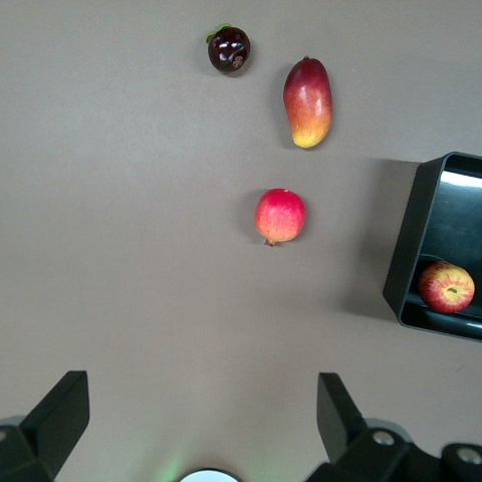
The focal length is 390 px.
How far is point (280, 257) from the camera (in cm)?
63.8
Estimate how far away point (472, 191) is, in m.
0.599
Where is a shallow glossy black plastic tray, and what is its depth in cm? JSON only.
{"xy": [470, 205], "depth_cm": 60.3}
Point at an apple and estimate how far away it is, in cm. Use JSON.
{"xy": [446, 286], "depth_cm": 56.0}
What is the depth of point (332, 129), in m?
0.597
